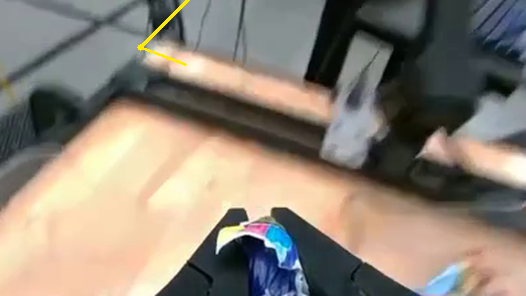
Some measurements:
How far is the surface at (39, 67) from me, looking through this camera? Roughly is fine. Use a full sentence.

From the look of it, the surface at (39, 67) is 2.1 m from the camera.

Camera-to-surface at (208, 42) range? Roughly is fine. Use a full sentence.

Looking through the camera, the surface at (208, 42) is about 2.5 m away.

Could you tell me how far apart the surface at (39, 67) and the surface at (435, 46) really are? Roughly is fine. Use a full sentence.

Measured point to point, the surface at (39, 67) and the surface at (435, 46) are 2.1 m apart.

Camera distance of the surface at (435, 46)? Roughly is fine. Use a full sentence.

The surface at (435, 46) lies at roughly 0.5 m from the camera.

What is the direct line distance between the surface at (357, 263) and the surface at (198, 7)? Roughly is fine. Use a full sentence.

The Euclidean distance from the surface at (357, 263) to the surface at (198, 7) measures 2.9 m.

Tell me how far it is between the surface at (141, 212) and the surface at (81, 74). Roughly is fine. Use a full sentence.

The vector from the surface at (141, 212) to the surface at (81, 74) has a length of 1.9 m.

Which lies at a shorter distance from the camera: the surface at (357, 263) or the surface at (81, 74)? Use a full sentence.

Comparing how far the surface at (357, 263) and the surface at (81, 74) are from the camera, the nearer is the surface at (357, 263).

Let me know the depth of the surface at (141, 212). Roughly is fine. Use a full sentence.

In camera coordinates, the surface at (141, 212) has a depth of 0.4 m.

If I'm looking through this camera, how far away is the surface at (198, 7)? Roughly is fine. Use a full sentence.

From the viewpoint of this photo, the surface at (198, 7) is 2.8 m away.

